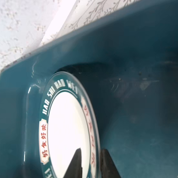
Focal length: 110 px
Looking at the image, how far left or right of the fingertips is the lettered-rim plate at (67,127)?
a. left by 36 millimeters
b. right by 36 millimeters
a
Would the hand remain short of the lettered-rim plate at (67,127) following a 39 millimeters forward move along its axis?
a. Yes
b. No
a
